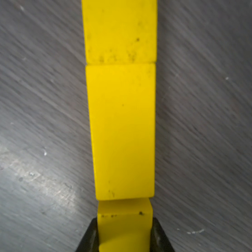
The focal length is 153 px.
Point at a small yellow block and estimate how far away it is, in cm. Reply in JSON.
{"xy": [125, 237], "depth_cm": 8.1}
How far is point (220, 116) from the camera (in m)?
0.086
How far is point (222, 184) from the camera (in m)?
0.095
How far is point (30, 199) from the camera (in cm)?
9.1
